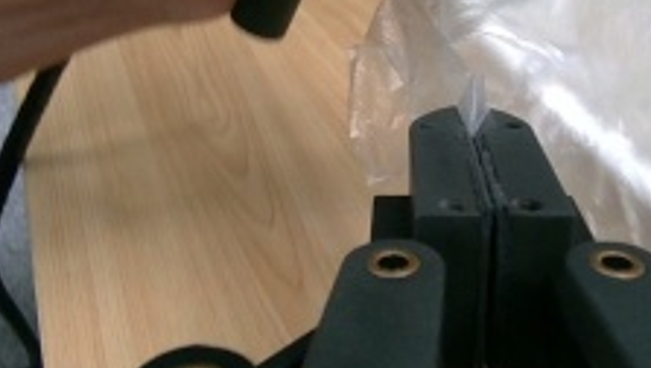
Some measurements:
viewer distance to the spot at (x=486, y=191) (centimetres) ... 8.5
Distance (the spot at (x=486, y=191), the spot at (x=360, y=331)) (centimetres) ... 3.2
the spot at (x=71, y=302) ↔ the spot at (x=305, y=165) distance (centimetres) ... 12.2
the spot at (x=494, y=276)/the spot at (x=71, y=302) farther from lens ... spot at (x=71, y=302)
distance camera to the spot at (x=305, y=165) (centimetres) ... 33.4
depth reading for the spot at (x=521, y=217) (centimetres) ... 7.6
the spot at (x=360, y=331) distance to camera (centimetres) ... 6.2
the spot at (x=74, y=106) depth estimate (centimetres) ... 38.6
